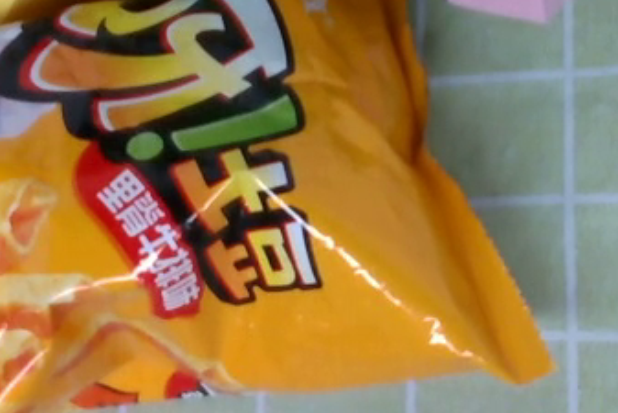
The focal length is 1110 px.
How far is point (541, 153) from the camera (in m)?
0.341
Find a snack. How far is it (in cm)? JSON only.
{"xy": [165, 195], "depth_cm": 28.2}
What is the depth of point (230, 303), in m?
0.295
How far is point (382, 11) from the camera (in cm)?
34.5
